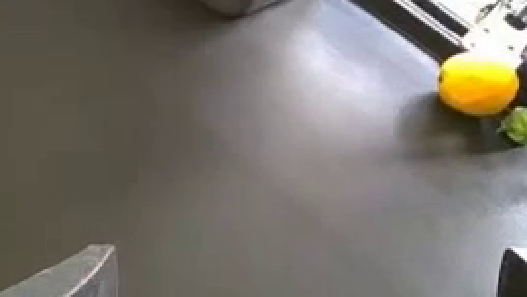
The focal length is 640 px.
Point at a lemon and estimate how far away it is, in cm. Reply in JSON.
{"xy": [478, 79], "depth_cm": 51.9}
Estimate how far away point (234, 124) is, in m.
0.408
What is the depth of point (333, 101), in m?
0.472
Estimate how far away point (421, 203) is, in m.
0.430
